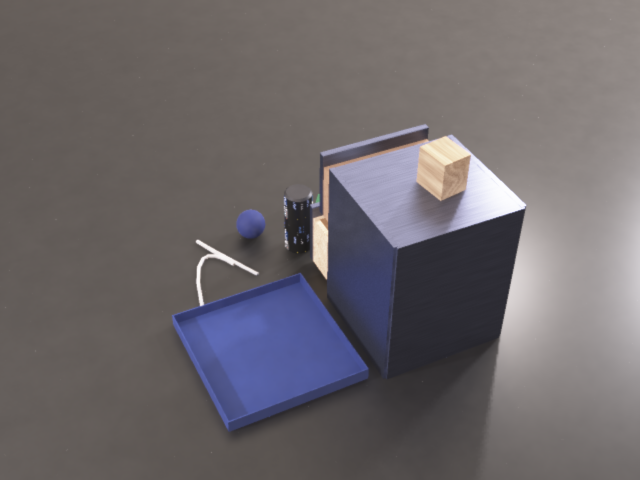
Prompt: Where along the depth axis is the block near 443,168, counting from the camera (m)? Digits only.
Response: 1.36

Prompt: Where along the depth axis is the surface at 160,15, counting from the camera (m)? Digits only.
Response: 2.50

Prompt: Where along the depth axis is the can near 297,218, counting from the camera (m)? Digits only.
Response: 1.68

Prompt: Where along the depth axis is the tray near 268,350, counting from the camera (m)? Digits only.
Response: 1.55

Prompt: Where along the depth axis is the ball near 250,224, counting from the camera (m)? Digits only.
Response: 1.74

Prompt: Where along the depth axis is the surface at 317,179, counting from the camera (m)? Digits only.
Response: 1.92

